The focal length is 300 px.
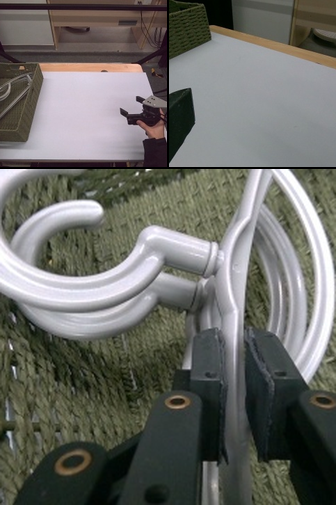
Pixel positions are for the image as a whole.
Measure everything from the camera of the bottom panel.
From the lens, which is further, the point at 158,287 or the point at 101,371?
the point at 101,371

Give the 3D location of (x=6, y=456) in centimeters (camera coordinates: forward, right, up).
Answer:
(9.1, -4.6, -3.4)

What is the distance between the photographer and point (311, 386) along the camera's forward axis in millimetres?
170

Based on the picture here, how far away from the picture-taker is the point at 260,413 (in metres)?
0.080

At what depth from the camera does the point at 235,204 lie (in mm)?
217

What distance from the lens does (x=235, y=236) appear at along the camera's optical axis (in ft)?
0.316

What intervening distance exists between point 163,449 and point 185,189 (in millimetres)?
224

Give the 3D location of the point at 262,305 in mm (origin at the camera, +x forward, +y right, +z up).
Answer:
(192, 62, 21)

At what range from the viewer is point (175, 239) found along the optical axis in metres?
0.097

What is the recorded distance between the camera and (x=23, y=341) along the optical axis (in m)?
0.099

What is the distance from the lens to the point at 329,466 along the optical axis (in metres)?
0.051

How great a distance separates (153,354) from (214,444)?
129 mm

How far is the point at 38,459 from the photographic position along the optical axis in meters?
0.105

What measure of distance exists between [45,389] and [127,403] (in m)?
0.083

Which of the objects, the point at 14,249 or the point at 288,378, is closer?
the point at 288,378

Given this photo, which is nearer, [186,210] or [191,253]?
[191,253]

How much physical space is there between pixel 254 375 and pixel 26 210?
0.467 ft
